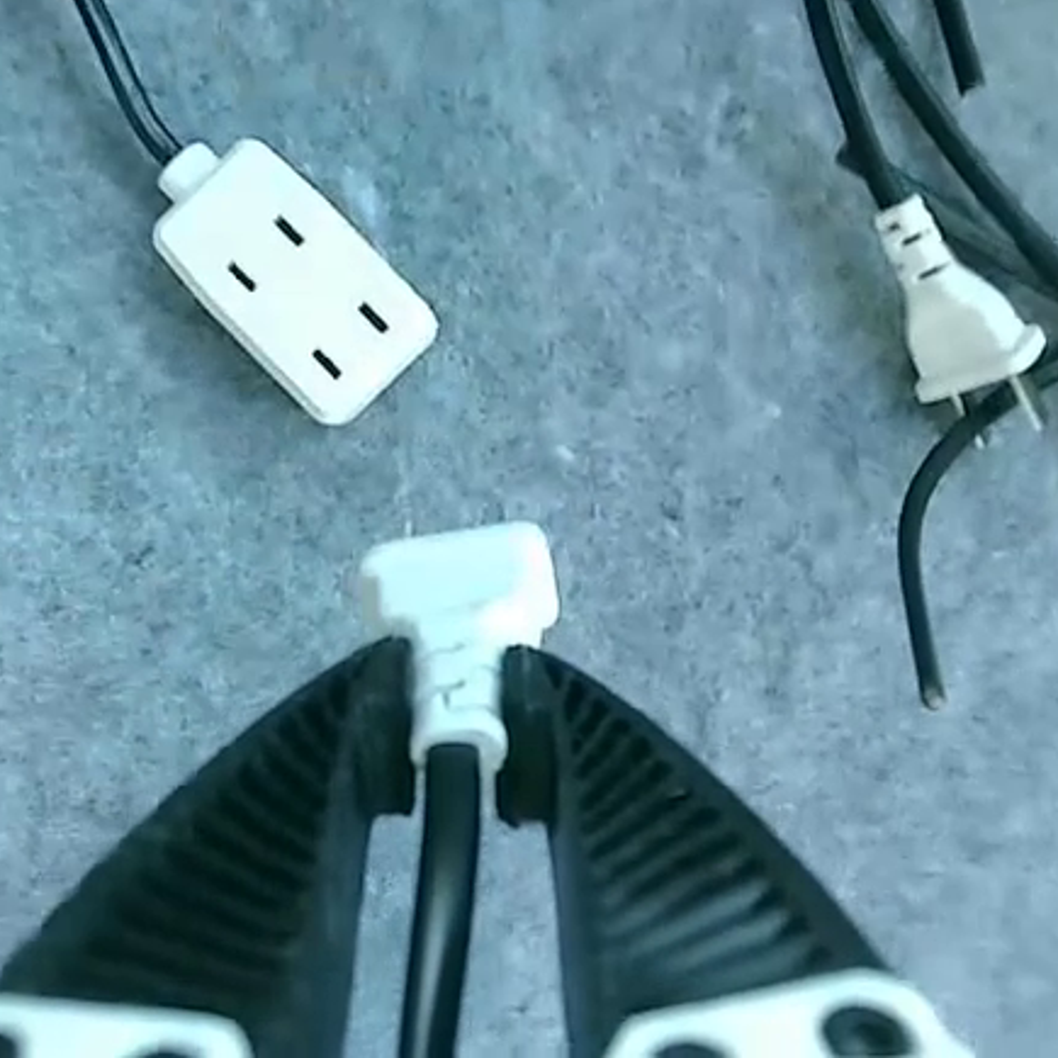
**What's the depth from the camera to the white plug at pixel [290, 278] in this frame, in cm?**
Roughly 19.8 cm

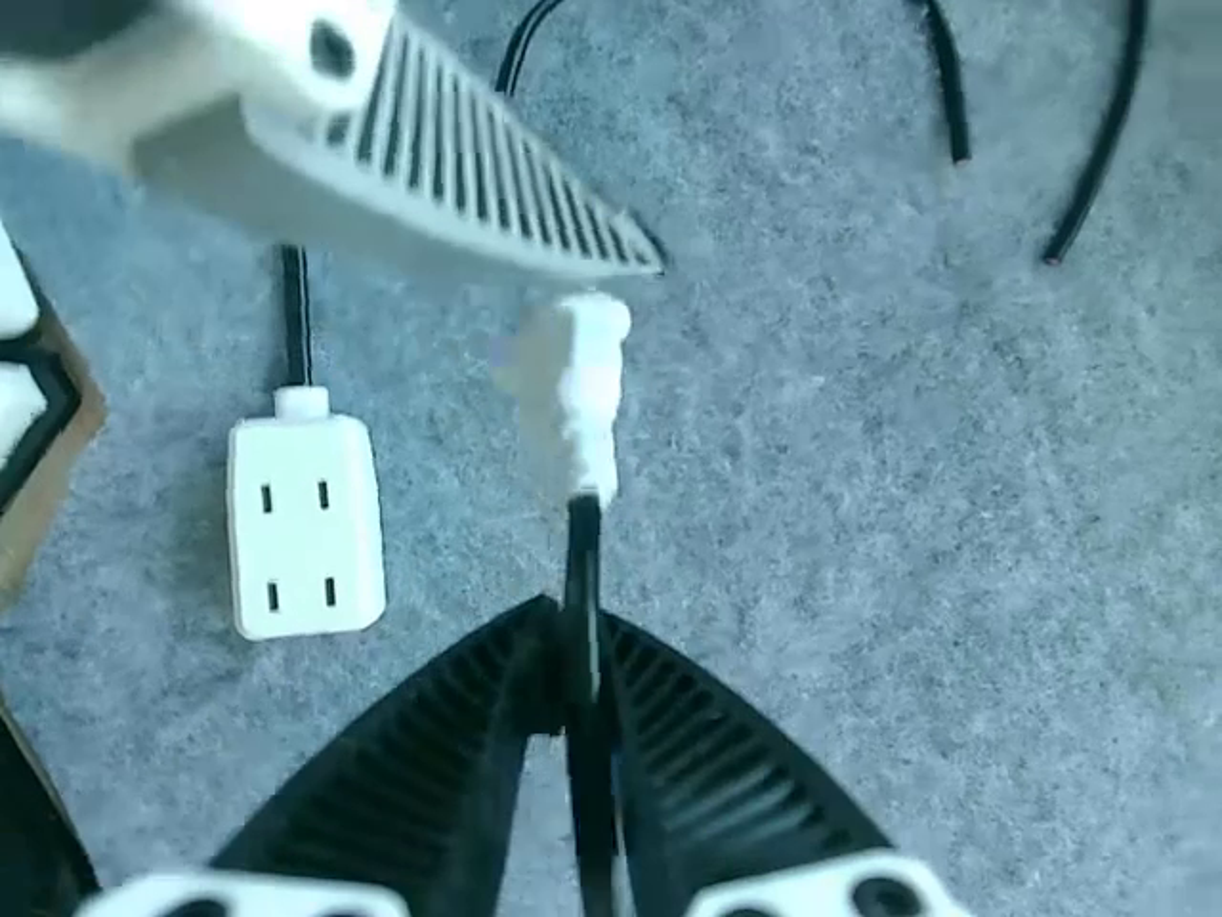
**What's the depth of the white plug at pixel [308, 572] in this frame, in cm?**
Roughly 18.6 cm

